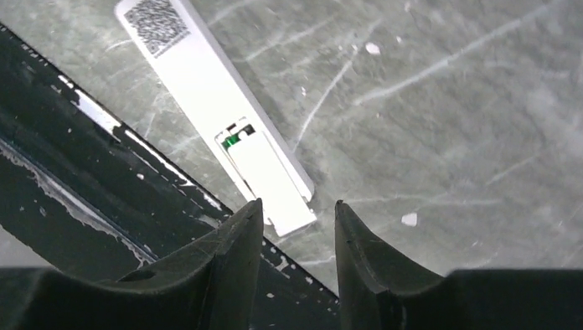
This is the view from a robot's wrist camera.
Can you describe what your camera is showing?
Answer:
Two dark gripper fingers point towards a long white object with a smaller white piece and a bit of green at one end, lying on a speckled grey surface beside a dark strip.
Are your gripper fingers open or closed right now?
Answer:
Slightly open
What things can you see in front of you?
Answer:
Long white object, smaller white piece, grey surface, dark strip, gripper fingers
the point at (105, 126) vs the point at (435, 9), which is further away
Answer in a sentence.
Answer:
Between the point at (105, 126) and the point at (435, 9), the object deeper in the scene is the point at (105, 126).
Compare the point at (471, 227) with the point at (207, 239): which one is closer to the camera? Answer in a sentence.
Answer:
In the comparison between the point at (471, 227) and the point at (207, 239), the closer to the camera is the point at (207, 239).
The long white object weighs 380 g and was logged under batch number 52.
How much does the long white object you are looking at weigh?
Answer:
The long white object weighs 380 g.
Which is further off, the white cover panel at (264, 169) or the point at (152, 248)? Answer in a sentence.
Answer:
Measured from the camera, the farther of the white cover panel at (264, 169) and the point at (152, 248) is the point at (152, 248).
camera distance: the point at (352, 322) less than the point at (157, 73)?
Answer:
Yes
